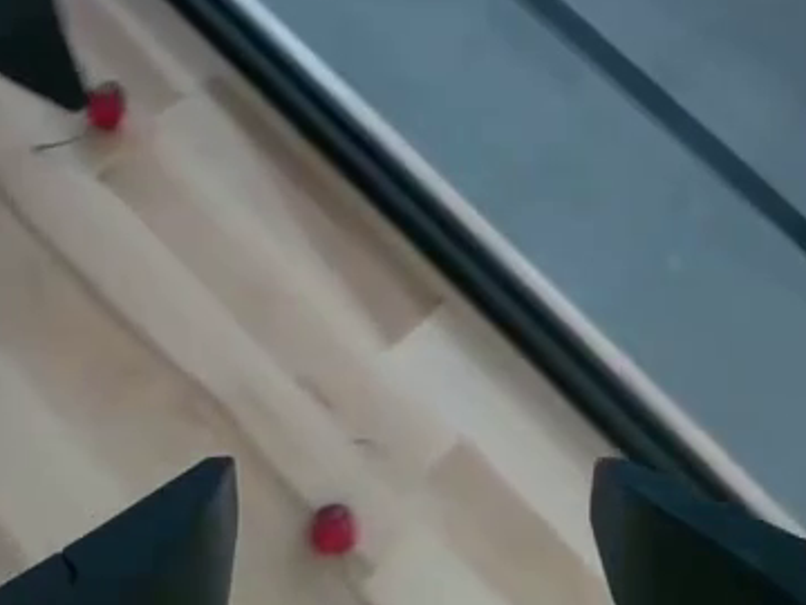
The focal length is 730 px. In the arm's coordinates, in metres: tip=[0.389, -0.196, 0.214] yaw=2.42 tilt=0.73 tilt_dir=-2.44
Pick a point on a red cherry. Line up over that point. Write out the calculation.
Red cherry: pixel (332, 525)
Going straight down, the gripper lands at: (323, 585)
Gap right in the picture: about 0.002 m
Gap up in the picture: about 0.023 m
Picture right, in the arm's axes = (cos(yaw), sin(yaw)) = (cos(2.42), sin(2.42)) = (-0.751, 0.661)
Picture up, in the arm's axes = (-sin(yaw), cos(yaw)) = (-0.661, -0.751)
Move = gap right * picture right + gap up * picture up = 0.002 * (-0.751, 0.661) + 0.023 * (-0.661, -0.751) = (-0.017, -0.016) m
New position = tip + move = (0.389, -0.196) + (-0.017, -0.016) = (0.372, -0.212) m
Length of the move = sqrt((-0.017)^2 + (-0.016)^2) = 0.023 m
Already lined up (within 0.02 m)? 0.023 >= 0.02, so no
